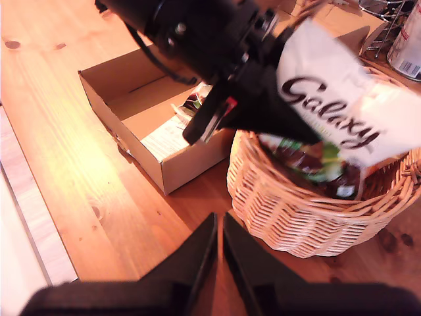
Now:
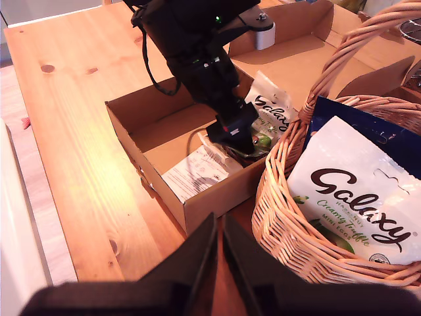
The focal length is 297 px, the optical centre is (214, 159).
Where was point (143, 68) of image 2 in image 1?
[114, 41]
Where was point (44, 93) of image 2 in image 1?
[12, 70]
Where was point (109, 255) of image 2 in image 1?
[93, 220]
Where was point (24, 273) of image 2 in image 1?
[9, 241]
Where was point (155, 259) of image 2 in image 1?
[137, 220]
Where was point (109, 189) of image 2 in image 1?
[87, 160]
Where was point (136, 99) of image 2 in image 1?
[108, 71]
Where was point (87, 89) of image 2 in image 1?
[57, 64]
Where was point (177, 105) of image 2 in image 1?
[150, 78]
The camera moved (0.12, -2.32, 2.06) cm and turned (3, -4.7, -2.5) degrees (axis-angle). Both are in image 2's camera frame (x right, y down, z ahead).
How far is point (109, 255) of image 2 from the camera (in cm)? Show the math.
Match in image 1: (93, 220)
Lens distortion: small
Corrected for the turn = (93, 220) rotated by (-3, 4.7, 2.5) degrees = (117, 230)
Shift in y = 230 - 255 = -25 px
Pixels from centre = 230 - 159 = 71 px
Depth = (focal length · move down - pixels from centre · move ahead) / shift = (297 · (-2.32) - 71 · 2.06) / (-25) = (-689.04 - 146.26) / (-25) = -835.3 / (-25) = 33.4 cm
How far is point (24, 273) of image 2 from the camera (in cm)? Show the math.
Match in image 1: (9, 241)
Lens distortion: small
Corrected for the turn = (9, 241) rotated by (-3, 4.7, 2.5) degrees = (37, 245)
Shift in y = 245 - 273 = -28 px
Pixels from centre = 245 - 159 = 86 px
Depth = (focal length · move down - pixels from centre · move ahead) / shift = (297 · (-2.32) - 86 · 2.06) / (-28) = (-689.04 - 177.16) / (-28) = -866.2 / (-28) = 30.9 cm
